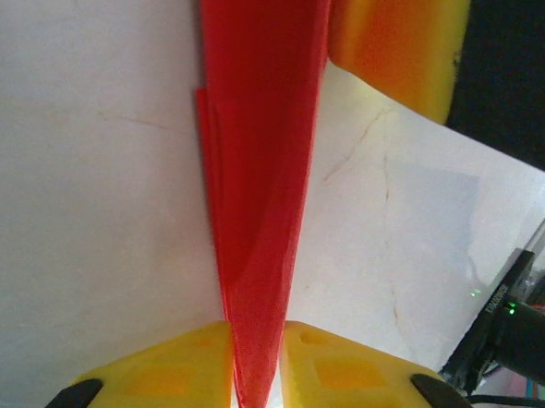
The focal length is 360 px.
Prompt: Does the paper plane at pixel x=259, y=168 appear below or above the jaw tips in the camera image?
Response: above

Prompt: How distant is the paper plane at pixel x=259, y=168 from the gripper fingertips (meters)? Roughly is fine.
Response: 0.04 meters

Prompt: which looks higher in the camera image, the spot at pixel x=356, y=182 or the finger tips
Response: the spot at pixel x=356, y=182

